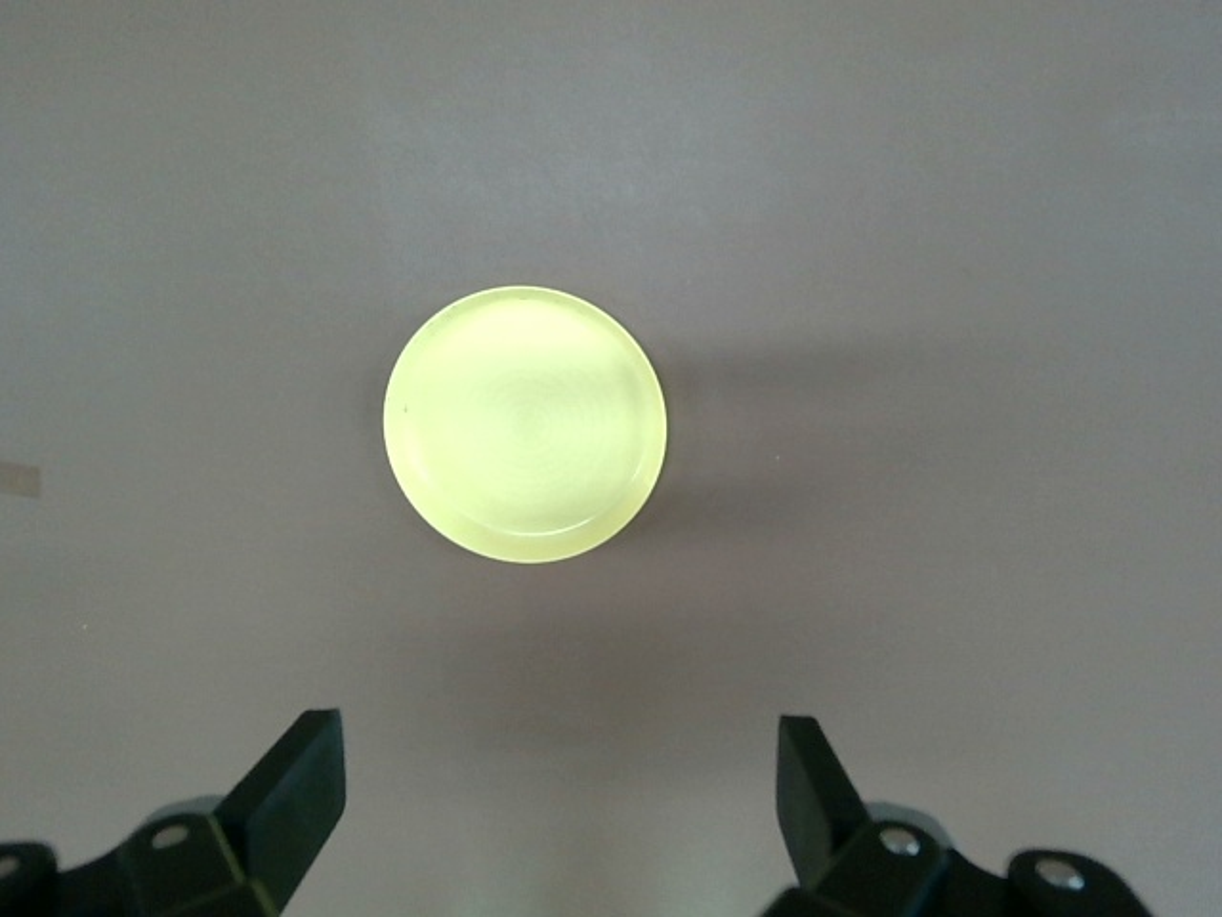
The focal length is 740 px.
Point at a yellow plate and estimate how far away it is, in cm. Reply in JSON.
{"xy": [524, 419], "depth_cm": 49.6}
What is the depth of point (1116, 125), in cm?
45.1
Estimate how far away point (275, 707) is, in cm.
55.7
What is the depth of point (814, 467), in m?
0.51
